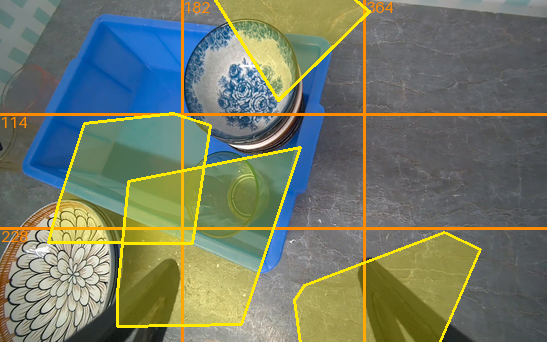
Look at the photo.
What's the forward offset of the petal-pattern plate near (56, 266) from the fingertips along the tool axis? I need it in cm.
~14.6 centimetres.
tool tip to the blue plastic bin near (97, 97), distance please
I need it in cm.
~38.6 centimetres.
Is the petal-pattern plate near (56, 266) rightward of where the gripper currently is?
No.
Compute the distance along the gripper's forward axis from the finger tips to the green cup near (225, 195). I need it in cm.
~17.3 centimetres.
